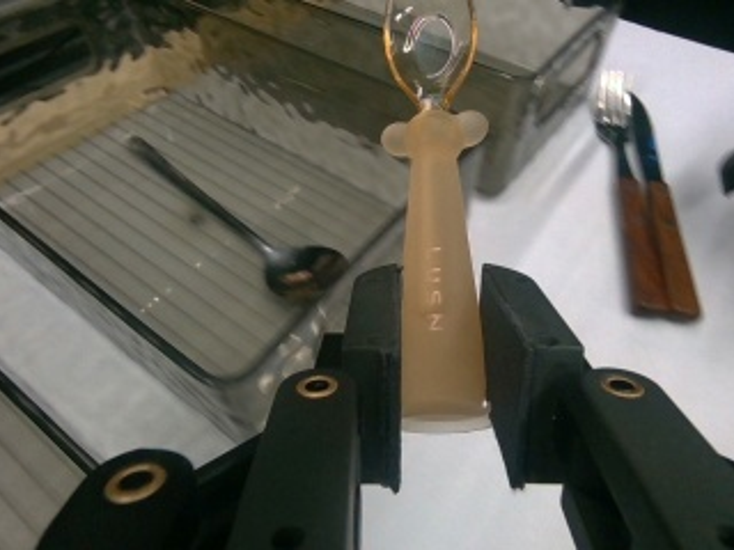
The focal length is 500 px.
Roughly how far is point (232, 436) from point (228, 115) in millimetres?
221

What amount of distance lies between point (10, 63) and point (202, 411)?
0.768ft

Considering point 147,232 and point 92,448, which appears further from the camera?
point 147,232

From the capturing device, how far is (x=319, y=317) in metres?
0.16

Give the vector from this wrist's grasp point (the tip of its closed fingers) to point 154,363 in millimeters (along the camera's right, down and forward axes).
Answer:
(-93, 25, 72)

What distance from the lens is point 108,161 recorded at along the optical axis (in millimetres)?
314

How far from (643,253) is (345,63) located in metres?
0.18

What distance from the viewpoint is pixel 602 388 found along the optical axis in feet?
0.22

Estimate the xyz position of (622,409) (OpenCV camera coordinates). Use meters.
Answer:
(0.033, 0.018, 0.063)

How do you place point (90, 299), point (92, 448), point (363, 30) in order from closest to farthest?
point (90, 299) < point (92, 448) < point (363, 30)

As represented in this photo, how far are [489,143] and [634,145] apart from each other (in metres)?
0.12

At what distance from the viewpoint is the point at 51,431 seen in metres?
0.21

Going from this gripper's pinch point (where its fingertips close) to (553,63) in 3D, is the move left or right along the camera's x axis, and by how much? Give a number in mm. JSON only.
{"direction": "right", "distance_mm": 77}

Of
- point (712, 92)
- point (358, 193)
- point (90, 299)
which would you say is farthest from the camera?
point (712, 92)

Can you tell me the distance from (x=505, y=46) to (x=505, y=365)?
0.35 m

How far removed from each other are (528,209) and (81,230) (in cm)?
25.1

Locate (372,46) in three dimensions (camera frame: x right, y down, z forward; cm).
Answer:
(0.3, -12.1, 26.2)

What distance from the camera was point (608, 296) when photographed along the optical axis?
0.818 feet

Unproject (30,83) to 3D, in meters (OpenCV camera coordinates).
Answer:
(-0.196, -0.112, 0.300)

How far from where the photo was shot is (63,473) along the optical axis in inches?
7.83

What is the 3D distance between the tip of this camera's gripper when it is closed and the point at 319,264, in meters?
0.15

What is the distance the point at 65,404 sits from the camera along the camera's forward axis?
0.719 ft

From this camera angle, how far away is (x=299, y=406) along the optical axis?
0.219ft

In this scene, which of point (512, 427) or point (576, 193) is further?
point (576, 193)

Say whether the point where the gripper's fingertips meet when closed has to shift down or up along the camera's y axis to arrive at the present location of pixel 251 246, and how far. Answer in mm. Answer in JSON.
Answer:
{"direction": "up", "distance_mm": 23}

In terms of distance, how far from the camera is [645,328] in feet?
0.78

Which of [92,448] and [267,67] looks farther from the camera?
[267,67]
